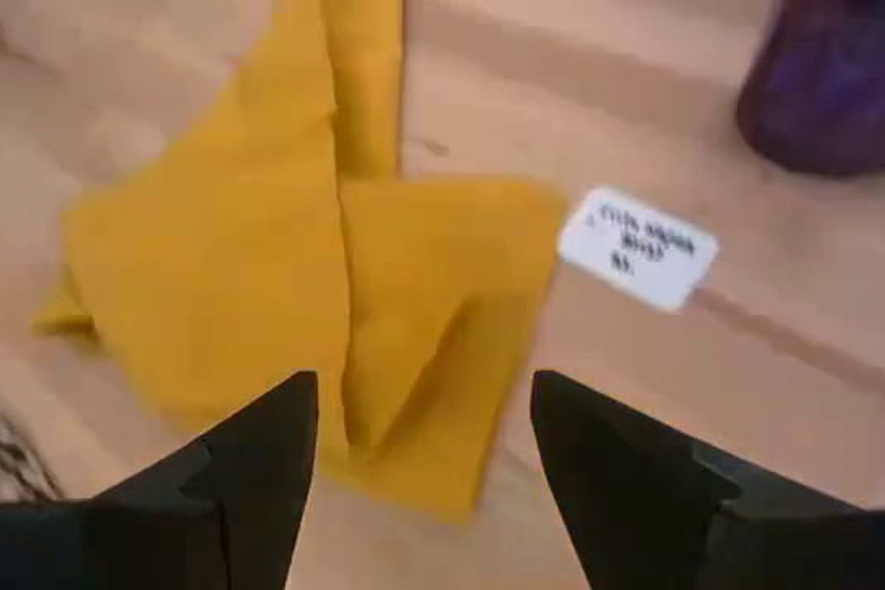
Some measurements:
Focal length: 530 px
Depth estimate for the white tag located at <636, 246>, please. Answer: roughly 19.8 cm
